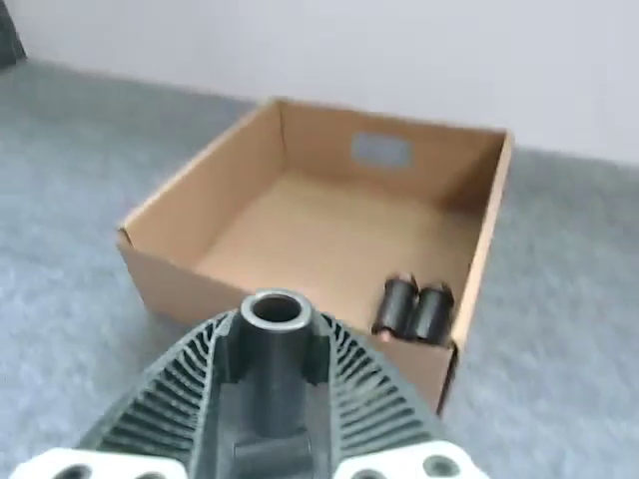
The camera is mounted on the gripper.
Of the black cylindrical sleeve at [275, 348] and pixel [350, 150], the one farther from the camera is pixel [350, 150].
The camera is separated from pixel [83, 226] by 36.1 cm.
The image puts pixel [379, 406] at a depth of 8.8 cm.
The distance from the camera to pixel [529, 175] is 38.6 cm.
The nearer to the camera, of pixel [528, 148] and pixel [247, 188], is pixel [247, 188].
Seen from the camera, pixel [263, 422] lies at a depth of 12.0 cm.
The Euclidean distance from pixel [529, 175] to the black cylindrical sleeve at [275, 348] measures 34.5 cm.
